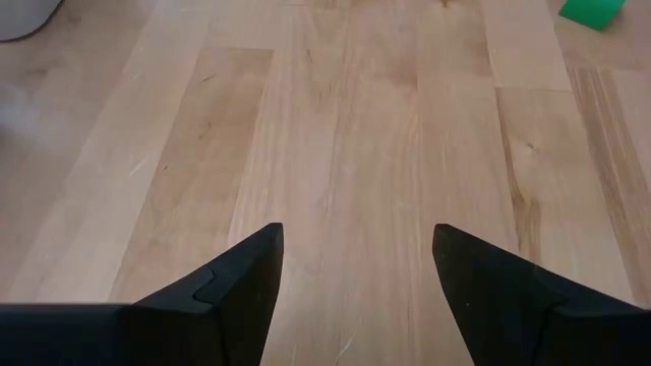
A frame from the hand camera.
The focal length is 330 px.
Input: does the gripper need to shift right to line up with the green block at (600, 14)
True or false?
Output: True.
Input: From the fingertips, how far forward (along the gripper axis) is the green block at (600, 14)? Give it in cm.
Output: 14.5 centimetres.
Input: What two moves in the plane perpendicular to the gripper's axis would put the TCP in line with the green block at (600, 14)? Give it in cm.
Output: 16.9 centimetres right, 8.9 centimetres up.
